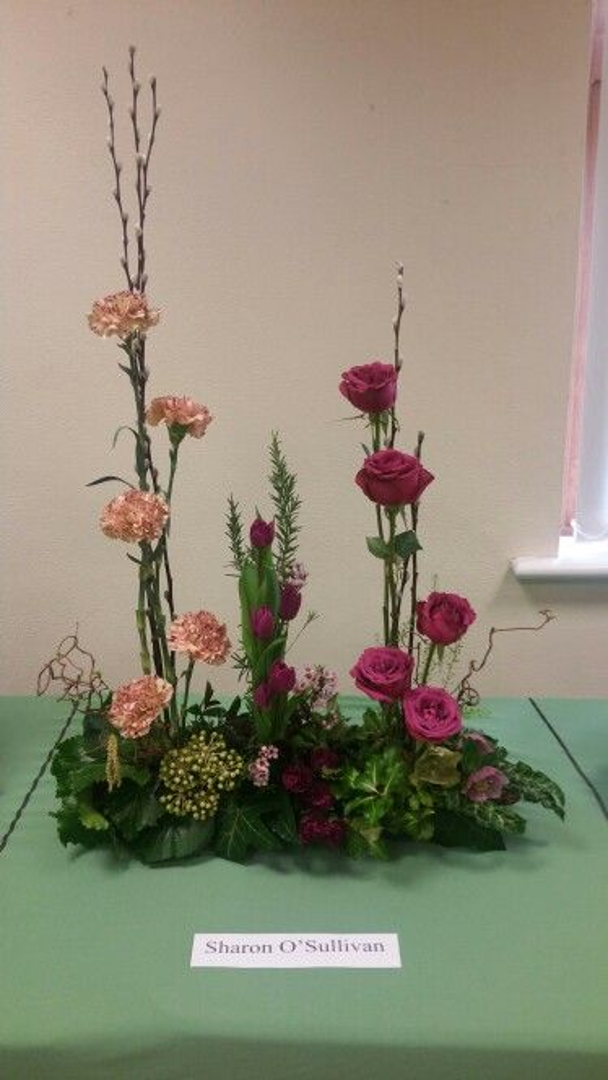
viewer distance to the white name card at x=295, y=950: 4 ft
camera depth of point x=26, y=282: 6 ft
the pink carnation at x=122, y=314 distance to camera: 4 ft
the green leaf at x=173, y=840 distance to camera: 4 ft
